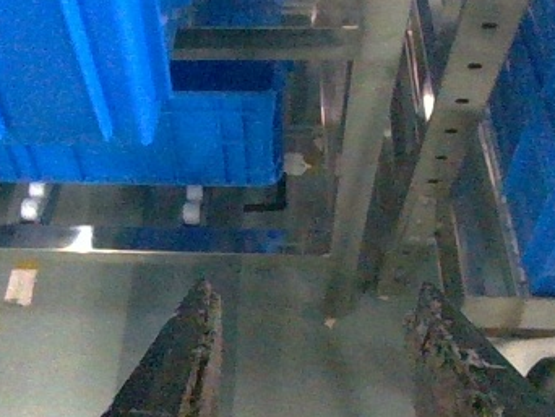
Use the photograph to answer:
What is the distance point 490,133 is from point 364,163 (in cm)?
26.5

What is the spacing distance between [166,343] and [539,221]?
643mm

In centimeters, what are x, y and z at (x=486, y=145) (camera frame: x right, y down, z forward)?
(26.7, -8.2, 83.9)

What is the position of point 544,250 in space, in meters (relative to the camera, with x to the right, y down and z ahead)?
(0.266, 0.041, 0.664)

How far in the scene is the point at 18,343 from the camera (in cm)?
105.7

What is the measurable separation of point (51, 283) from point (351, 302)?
51.0cm

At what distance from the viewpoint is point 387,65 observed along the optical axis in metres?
0.525

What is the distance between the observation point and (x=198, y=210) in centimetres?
89.5

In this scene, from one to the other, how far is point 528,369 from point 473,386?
2.068 ft

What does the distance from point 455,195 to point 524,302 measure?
0.155m

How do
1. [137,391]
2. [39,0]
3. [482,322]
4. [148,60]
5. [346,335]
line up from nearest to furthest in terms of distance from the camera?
[137,391]
[39,0]
[148,60]
[482,322]
[346,335]

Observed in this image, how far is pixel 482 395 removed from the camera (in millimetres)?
76

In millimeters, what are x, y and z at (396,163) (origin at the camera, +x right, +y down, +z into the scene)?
(159, -62, 874)

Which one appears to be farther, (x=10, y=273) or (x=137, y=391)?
(x=10, y=273)

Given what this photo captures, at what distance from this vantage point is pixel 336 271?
892 mm

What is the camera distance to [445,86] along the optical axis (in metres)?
0.599

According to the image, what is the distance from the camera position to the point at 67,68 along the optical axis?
33.7 cm

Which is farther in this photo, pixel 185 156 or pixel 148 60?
pixel 185 156

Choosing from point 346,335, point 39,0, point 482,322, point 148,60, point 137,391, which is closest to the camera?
point 137,391

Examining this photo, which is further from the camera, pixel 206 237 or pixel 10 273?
pixel 10 273

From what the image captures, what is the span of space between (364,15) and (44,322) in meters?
0.817

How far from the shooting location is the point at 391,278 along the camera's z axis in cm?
99.1

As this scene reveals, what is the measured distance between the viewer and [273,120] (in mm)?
817
